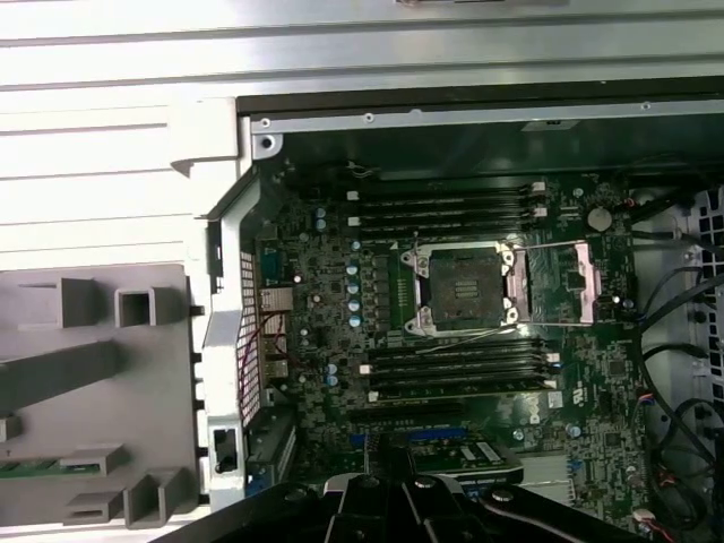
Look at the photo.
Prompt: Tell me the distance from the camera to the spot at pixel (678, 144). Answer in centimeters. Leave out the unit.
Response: 29

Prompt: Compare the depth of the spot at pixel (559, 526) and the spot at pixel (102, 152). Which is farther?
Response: spot at pixel (102, 152)

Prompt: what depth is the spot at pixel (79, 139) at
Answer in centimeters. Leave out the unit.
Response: 38

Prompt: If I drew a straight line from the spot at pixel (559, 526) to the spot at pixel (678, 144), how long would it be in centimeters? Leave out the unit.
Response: 30

